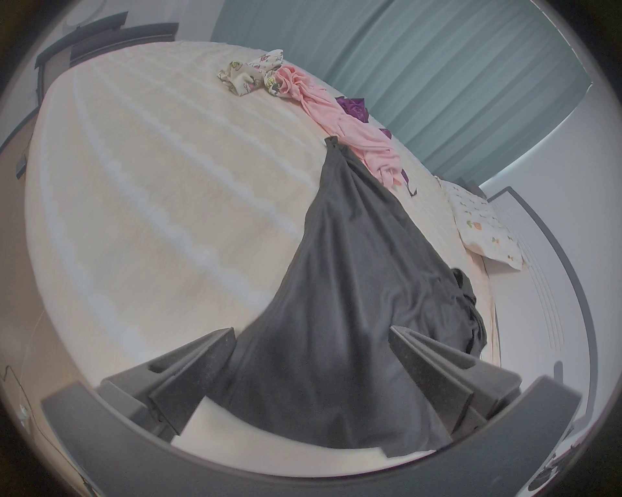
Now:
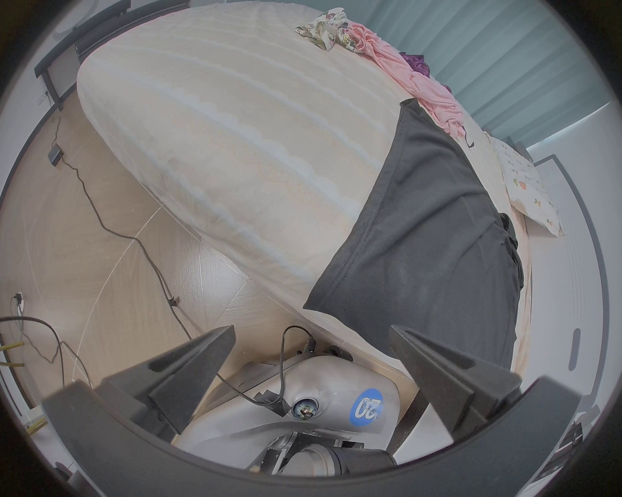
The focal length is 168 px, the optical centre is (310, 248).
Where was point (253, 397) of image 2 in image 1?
out of view
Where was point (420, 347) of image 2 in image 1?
on the gripper
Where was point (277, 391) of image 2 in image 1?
out of view
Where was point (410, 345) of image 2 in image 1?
on the gripper
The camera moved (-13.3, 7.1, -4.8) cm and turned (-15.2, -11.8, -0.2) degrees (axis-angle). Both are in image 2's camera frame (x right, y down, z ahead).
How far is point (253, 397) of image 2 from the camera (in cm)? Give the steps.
Same point in image 1: out of view, so can't triangulate
Depth ≈ 24.1 cm
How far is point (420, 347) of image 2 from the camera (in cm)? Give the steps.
Same point in image 1: it moves with the camera, so can't triangulate
Depth ≈ 6.2 cm
